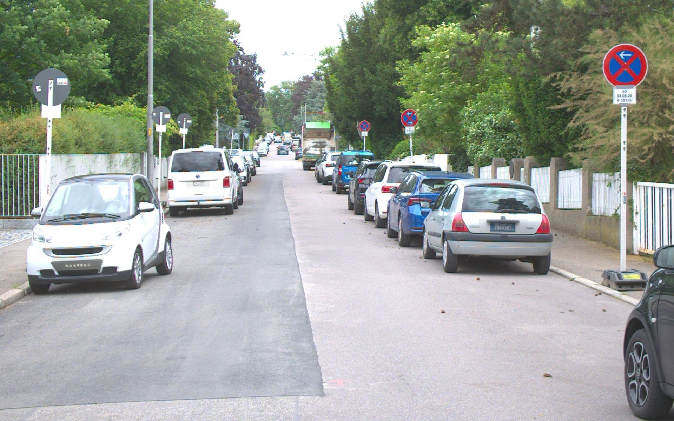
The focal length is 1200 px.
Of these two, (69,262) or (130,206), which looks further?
(130,206)

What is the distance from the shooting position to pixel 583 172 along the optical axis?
25.6 meters

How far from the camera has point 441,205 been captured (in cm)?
2002

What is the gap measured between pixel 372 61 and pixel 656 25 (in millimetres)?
55894

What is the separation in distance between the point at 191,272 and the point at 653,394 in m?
11.3

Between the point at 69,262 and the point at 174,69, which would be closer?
the point at 69,262

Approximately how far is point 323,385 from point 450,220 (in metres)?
10.1

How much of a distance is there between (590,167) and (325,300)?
31.4 feet

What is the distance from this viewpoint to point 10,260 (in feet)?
67.3

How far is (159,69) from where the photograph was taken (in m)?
52.3

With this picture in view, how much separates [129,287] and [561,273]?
22.0 ft

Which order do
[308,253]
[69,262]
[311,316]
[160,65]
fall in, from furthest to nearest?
[160,65], [308,253], [69,262], [311,316]

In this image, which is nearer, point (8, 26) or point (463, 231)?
point (463, 231)

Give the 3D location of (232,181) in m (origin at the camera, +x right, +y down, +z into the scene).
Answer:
(-2.94, -0.71, 34.44)

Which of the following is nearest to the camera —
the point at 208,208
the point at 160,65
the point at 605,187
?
the point at 605,187

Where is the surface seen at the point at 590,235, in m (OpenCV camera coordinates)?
(5.16, 0.60, 24.25)

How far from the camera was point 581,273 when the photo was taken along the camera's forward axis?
59.8 feet

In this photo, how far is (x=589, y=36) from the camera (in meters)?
24.0

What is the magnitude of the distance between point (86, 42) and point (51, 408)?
36.5 metres

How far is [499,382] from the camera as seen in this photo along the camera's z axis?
9.11 meters

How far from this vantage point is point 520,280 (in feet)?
57.2

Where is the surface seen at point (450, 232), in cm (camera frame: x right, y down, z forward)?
(180, 41, 1872)

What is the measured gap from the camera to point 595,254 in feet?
70.3
